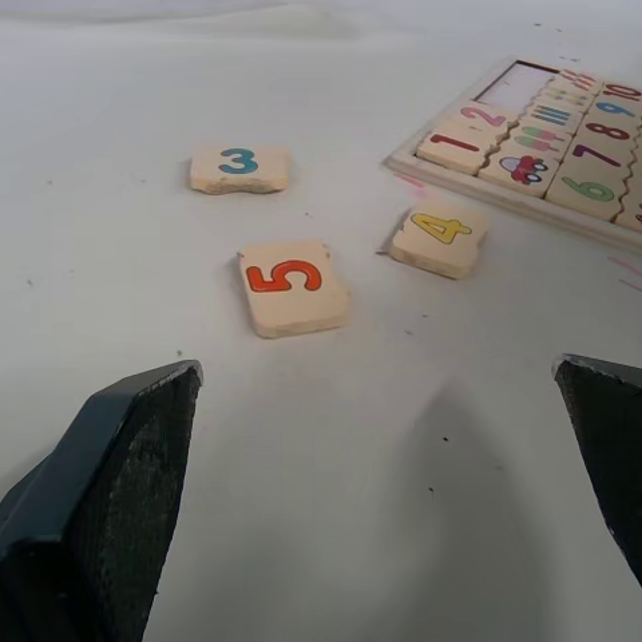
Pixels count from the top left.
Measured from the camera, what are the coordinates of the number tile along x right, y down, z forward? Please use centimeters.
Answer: [-1.1, -0.8, 15.1]
